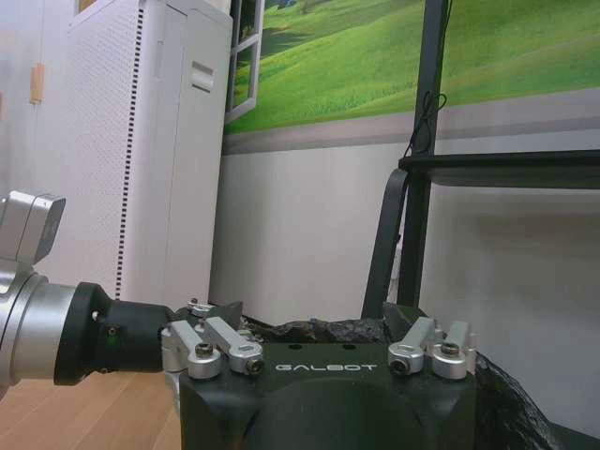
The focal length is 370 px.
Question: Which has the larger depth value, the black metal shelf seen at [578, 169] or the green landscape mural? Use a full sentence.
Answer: When the black metal shelf seen at [578, 169] and the green landscape mural are compared by camera distance, the farther is the green landscape mural.

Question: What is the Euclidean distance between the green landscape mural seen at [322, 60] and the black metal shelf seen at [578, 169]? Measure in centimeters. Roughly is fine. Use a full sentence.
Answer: The black metal shelf seen at [578, 169] lies at a distance from the green landscape mural seen at [322, 60] of about 88 cm.

